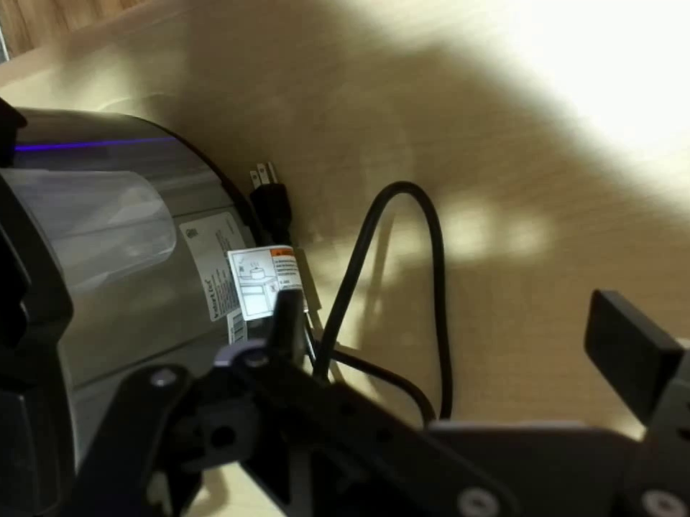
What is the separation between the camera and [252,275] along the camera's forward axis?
33.2 centimetres

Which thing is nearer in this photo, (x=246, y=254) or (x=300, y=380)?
(x=300, y=380)

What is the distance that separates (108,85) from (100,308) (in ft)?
0.914

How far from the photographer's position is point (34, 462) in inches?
7.00

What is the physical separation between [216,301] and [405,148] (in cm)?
16.0

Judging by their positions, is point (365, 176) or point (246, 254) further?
point (365, 176)

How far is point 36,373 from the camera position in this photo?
0.658ft

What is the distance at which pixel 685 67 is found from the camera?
290mm

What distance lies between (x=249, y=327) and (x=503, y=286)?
0.557 feet

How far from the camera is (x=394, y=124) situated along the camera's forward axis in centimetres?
35.6

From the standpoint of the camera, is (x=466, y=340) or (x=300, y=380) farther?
(x=466, y=340)

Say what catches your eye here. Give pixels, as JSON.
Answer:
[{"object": "black power cord", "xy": [440, 287]}]

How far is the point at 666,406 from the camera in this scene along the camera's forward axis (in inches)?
3.65

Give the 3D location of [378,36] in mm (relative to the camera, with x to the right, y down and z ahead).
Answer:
(22, -147, 348)

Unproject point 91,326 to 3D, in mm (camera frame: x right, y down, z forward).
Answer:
(-109, 29, 229)

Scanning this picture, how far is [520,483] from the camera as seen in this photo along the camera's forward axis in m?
0.083

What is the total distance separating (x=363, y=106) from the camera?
361 mm

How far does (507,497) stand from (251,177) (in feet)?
1.178
